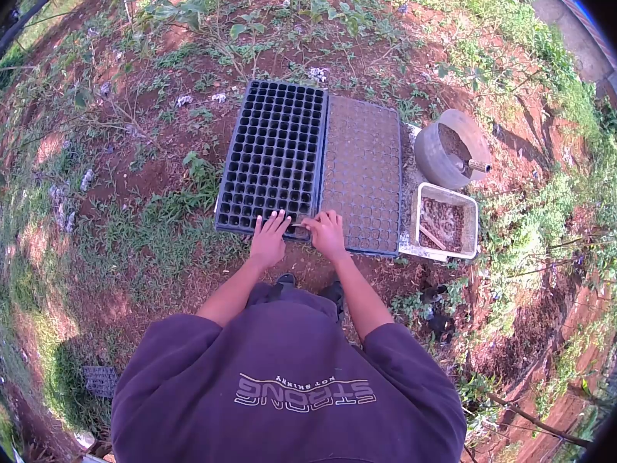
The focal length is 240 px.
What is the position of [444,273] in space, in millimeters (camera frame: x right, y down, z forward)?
(941, 285, 1415)

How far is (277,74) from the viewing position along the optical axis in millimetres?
1591

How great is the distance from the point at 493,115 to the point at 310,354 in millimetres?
3075

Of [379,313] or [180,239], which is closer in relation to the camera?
[379,313]

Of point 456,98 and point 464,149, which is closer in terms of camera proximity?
point 464,149

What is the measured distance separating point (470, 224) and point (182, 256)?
154.8 cm

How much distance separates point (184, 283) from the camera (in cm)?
135.8

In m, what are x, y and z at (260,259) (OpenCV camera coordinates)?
(-0.112, 0.065, 0.540)

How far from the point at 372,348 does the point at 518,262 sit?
1.900 meters

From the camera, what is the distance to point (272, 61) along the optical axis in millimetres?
1581

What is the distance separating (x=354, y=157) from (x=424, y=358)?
60.0 centimetres

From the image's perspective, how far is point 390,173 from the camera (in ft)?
2.375

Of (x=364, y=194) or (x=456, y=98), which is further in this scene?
(x=456, y=98)

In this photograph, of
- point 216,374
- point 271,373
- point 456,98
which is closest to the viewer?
point 216,374

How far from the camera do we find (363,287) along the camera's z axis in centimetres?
46.8

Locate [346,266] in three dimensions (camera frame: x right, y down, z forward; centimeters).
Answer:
(8.5, 8.0, 52.7)

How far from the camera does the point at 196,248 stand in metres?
1.362

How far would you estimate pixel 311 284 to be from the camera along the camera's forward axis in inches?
54.87

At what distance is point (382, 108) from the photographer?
2.452ft

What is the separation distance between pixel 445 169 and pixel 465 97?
205.8 cm

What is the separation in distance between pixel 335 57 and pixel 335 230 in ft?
6.332

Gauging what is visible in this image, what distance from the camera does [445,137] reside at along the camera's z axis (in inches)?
27.84

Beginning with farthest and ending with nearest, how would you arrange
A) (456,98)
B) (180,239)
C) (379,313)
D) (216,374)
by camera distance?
(456,98)
(180,239)
(379,313)
(216,374)
